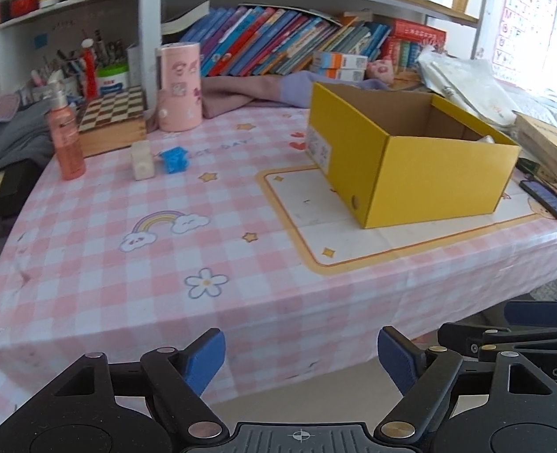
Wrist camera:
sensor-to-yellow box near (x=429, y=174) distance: 339 millimeters.
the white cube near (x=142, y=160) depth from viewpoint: 420 millimeters.
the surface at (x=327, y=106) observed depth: 422 millimeters.
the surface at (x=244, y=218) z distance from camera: 375 millimeters.
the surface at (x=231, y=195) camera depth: 411 millimeters.
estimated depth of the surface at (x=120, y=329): 249 millimeters.
